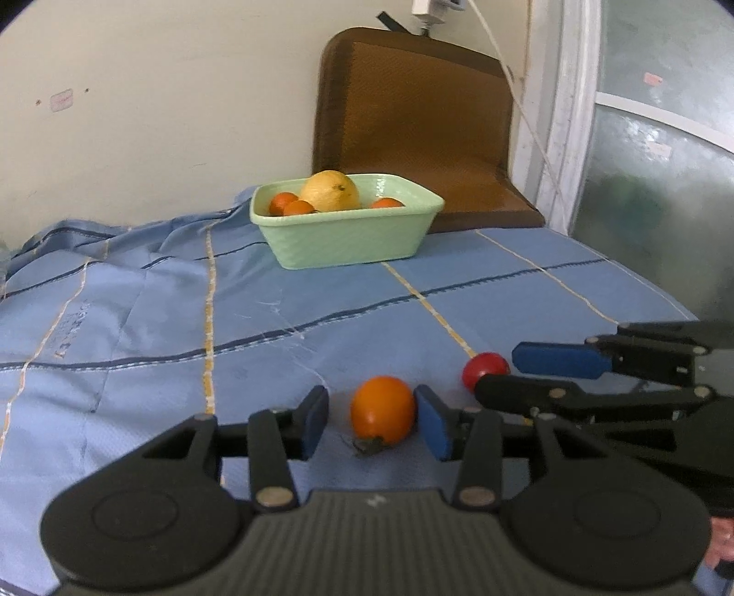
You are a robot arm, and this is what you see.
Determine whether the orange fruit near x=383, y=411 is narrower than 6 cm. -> yes
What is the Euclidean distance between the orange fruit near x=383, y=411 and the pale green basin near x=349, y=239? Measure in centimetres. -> 17.7 cm
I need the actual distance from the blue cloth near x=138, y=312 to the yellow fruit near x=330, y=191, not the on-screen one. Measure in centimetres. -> 20.9 cm
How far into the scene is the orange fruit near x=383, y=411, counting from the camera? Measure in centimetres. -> 13.6 cm
